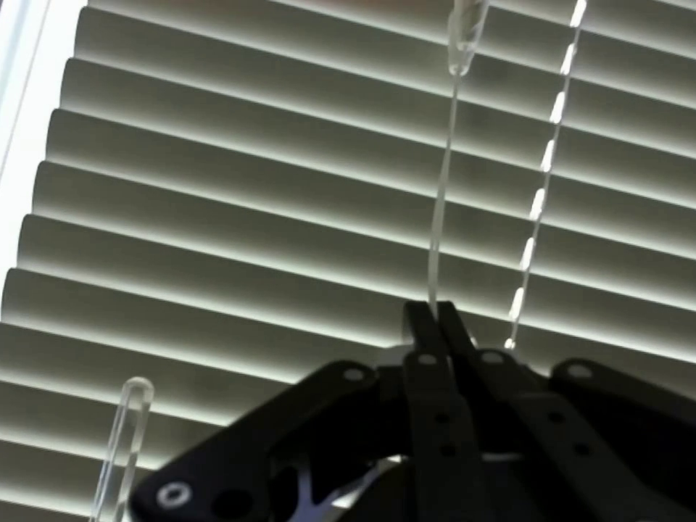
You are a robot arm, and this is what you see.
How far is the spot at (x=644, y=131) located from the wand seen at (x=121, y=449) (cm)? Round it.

23cm

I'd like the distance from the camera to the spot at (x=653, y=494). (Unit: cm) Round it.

8cm

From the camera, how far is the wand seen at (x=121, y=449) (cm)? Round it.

19cm

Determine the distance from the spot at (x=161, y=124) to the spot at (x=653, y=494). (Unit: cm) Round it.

18cm

